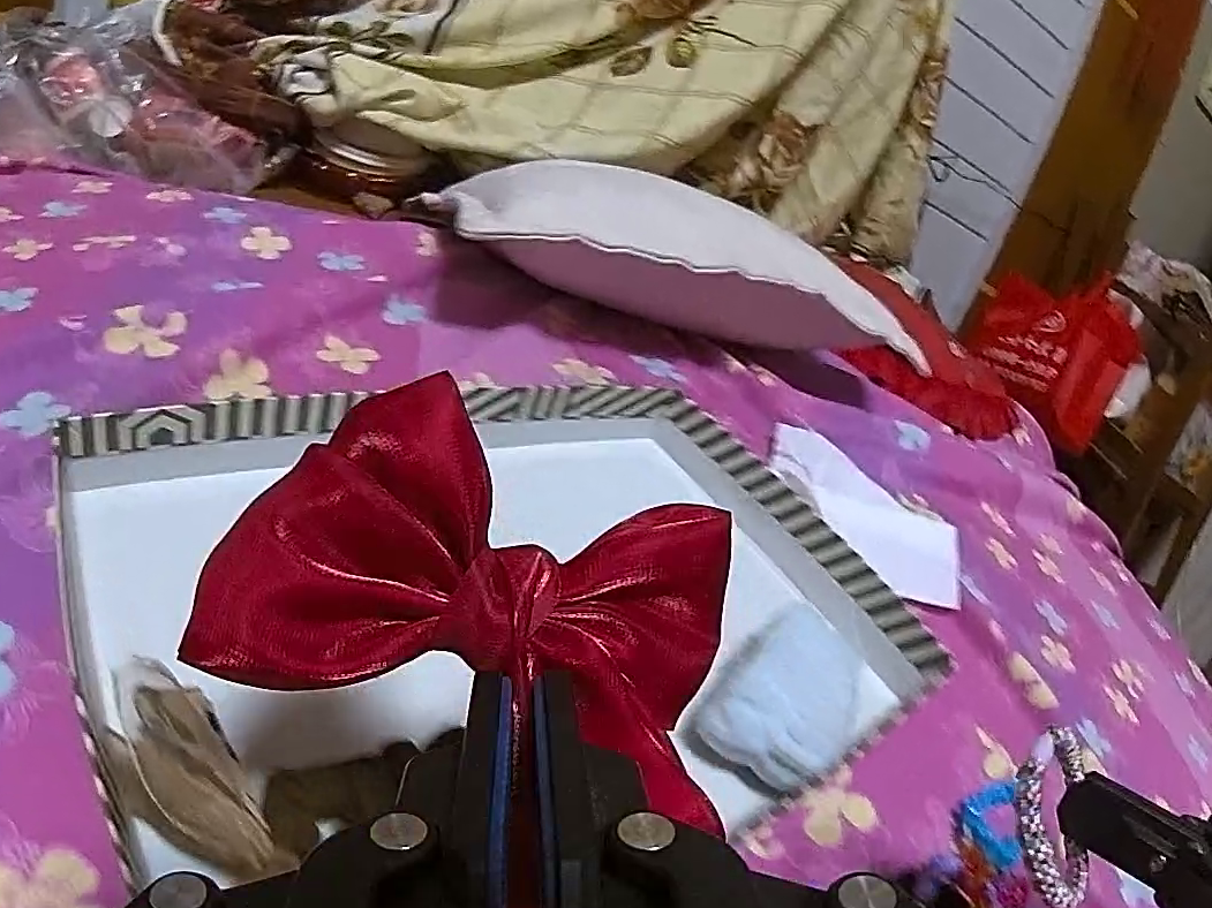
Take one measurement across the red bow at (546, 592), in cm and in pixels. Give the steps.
True size ~ 9.4 cm
Edge pixels: (254, 501), (716, 646)
Size in the image = sqrt((716 - 254)**2 + (646 - 501)**2) = 484 px
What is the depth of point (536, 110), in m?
0.781
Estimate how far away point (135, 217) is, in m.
0.473
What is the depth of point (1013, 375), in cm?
109.7
